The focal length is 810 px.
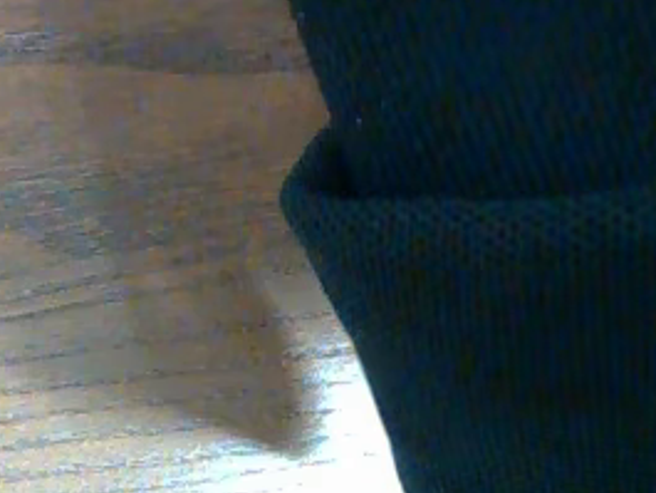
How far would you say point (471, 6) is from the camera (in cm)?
8.4

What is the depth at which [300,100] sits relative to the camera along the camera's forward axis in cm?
10.2

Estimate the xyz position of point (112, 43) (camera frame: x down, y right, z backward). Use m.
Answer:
(-0.023, -0.024, -0.102)

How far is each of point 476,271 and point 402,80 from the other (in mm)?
21

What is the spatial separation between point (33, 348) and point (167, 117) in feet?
0.115

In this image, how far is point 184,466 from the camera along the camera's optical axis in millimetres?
114

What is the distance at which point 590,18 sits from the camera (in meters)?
0.081

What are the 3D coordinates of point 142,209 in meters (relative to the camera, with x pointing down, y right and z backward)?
(-0.004, -0.022, -0.106)

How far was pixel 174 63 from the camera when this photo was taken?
10.2 cm

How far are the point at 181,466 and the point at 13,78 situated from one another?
53mm

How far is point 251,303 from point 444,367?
0.103ft

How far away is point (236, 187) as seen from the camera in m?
0.105

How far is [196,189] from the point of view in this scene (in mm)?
105

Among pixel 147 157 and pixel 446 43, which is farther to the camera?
pixel 147 157

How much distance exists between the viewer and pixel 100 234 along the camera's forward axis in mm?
108

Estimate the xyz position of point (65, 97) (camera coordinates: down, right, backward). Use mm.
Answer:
(-17, -30, -104)

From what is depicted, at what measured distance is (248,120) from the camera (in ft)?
0.337

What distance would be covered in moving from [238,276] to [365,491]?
0.035 meters

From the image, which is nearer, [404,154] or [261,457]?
[404,154]
